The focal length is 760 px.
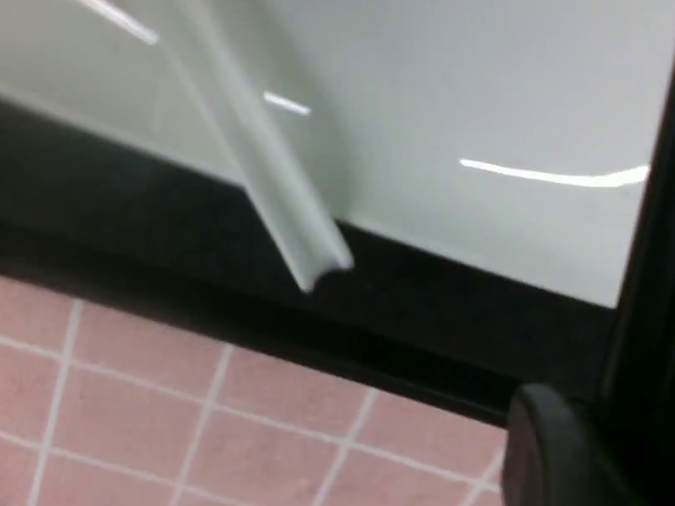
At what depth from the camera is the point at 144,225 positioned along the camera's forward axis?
21.0 cm

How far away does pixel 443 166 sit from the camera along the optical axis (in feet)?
0.63

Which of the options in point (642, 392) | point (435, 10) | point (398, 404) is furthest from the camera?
point (398, 404)

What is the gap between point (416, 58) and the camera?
0.18 meters

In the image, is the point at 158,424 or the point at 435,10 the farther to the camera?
the point at 158,424

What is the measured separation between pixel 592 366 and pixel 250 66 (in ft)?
0.44

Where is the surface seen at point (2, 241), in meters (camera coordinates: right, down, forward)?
(-0.094, -0.003, 0.214)

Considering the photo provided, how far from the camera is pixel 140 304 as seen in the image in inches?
8.85

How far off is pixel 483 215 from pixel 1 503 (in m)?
0.21

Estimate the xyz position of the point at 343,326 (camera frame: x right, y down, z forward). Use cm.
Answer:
(0.2, 2.2, 22.6)

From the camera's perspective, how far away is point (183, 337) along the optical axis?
0.24 meters

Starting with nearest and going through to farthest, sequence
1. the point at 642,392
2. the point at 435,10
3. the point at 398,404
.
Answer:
the point at 642,392, the point at 435,10, the point at 398,404

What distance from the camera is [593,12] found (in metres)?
0.17

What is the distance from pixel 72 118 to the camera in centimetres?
19.1

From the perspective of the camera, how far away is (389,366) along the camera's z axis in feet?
0.76

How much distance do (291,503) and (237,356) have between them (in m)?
0.07

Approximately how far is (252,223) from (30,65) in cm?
6.7

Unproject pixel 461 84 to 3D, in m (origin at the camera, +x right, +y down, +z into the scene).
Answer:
(0.029, -0.040, 0.181)

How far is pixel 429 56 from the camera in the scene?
0.585 ft

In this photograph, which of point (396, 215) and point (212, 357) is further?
point (212, 357)

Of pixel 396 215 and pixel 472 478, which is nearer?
pixel 396 215

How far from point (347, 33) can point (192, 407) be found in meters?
0.14

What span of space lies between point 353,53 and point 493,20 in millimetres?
33
